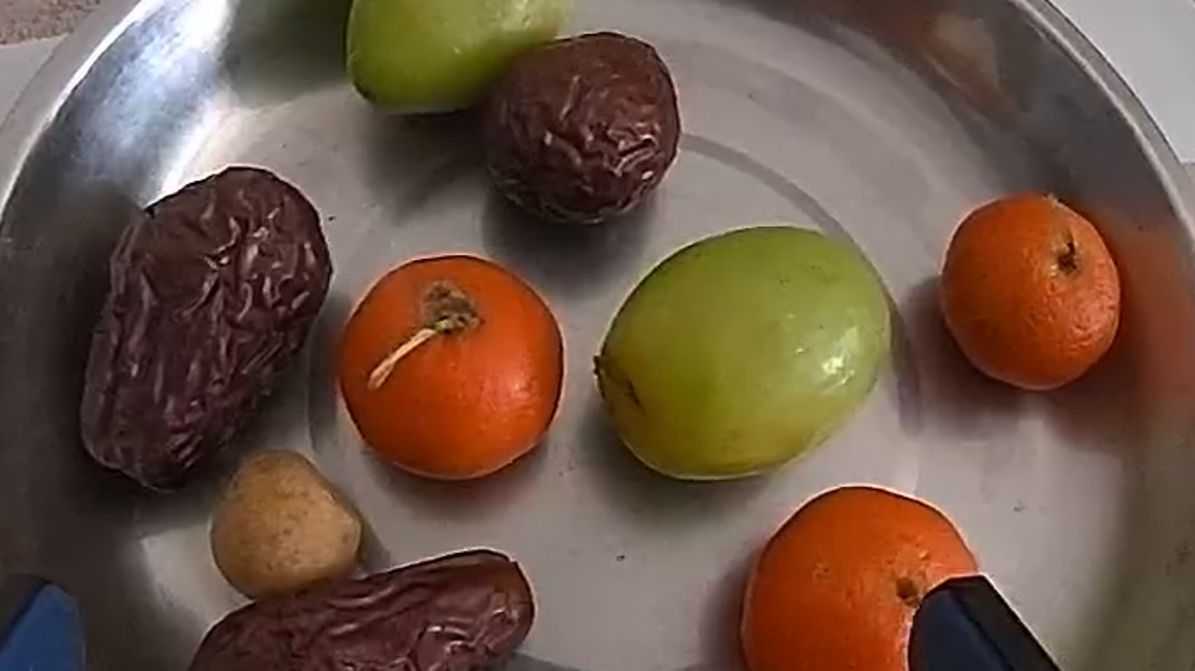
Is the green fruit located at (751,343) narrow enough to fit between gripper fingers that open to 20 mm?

No.

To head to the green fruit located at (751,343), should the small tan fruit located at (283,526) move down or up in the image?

Up.

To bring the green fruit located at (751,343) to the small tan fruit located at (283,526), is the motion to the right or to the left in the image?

Left.

